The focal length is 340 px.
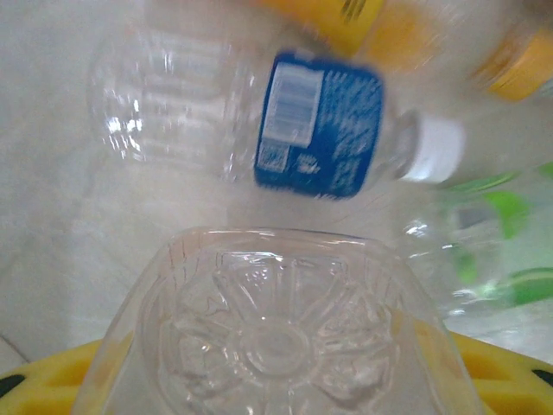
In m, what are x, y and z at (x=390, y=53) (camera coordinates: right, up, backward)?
(0.056, 0.073, -0.157)

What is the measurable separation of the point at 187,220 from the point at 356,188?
10.3 centimetres

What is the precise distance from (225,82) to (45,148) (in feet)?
0.437

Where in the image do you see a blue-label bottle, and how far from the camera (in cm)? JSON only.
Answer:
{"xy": [320, 125], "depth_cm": 13.1}

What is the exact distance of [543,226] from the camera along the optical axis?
0.140 m

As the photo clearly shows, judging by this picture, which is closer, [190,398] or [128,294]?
[190,398]

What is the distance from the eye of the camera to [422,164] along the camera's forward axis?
15.2 cm

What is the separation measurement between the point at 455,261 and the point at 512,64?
3.66 inches

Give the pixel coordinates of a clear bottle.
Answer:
(276, 341)

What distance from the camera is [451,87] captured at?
7.46 inches

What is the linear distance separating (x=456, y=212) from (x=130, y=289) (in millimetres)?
184

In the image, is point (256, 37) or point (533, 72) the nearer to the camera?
point (533, 72)

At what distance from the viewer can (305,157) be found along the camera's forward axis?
137 millimetres

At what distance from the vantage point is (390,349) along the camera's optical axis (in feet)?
0.234

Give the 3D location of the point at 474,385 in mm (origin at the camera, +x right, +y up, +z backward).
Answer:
(35, -30, -58)

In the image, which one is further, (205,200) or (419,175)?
(205,200)

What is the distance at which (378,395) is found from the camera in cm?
6.2

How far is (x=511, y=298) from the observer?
0.473 ft

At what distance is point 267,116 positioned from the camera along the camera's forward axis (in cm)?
13.2
